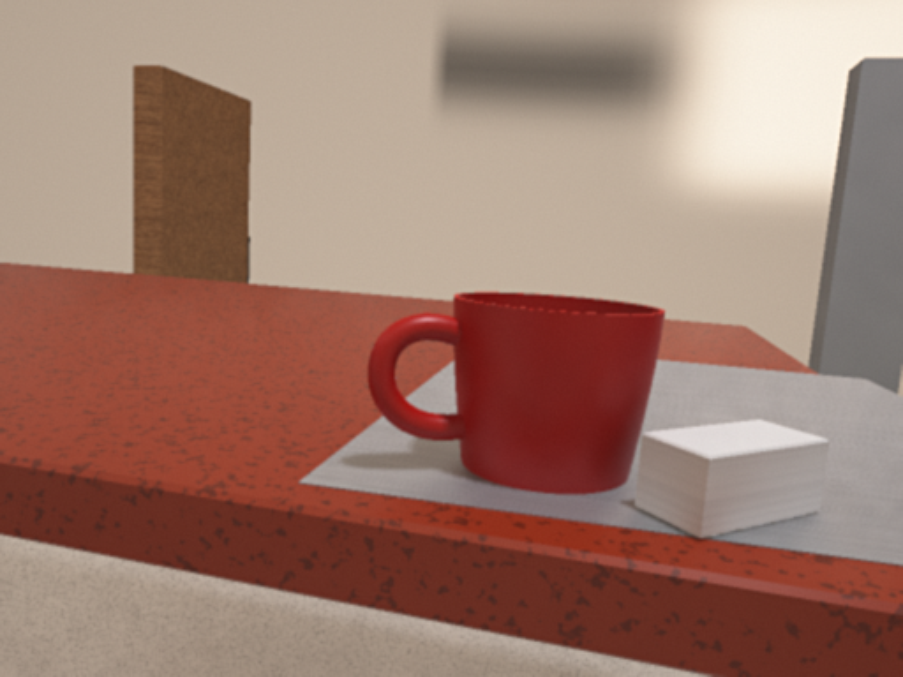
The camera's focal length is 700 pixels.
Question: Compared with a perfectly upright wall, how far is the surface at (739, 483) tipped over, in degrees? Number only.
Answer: 0

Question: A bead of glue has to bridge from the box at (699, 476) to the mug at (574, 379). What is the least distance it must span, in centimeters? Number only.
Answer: 1.2

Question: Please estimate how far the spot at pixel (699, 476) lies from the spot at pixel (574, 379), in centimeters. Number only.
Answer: 4.8

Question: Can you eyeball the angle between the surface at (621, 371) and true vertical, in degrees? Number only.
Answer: 5

